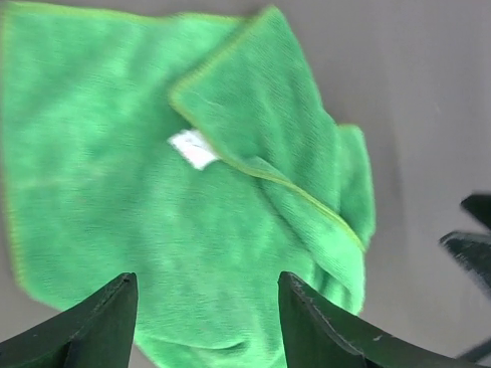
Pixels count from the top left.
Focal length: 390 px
Straight-line range from the fingertips to the small white label: 11 cm.
Aligning the TCP with the bright green towel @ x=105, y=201 requires a shift to the left.
The axial distance from the jaws to the bright green towel is 8 cm.
